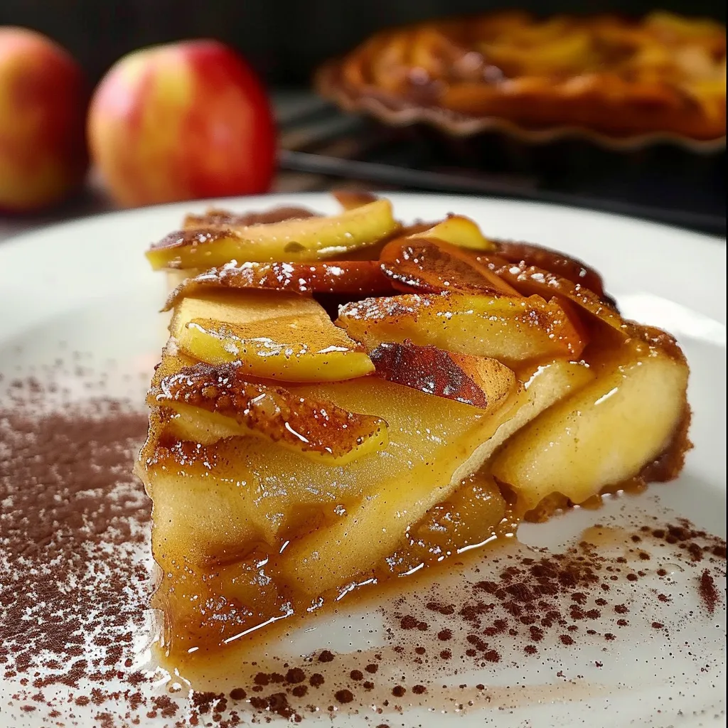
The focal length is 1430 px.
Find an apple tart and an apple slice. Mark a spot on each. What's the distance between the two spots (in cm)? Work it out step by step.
Apple tart: pixel (381, 407), depth ≈ 27.5 cm
Apple slice: pixel (423, 478), depth ≈ 27.8 cm
Difference in the image plane ≈ 1.6 cm
Depth difference = 27.8 - 27.5 = 0.3 cm
Straight-line distance = √(difference in the image plane² + depth difference²) = √(1.6² + 0.3²) = 1.6 cm
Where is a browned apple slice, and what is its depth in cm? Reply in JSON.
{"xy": [275, 239], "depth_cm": 30.7}
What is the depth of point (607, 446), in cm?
30.0
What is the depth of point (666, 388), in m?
0.303
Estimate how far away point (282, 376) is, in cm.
26.7
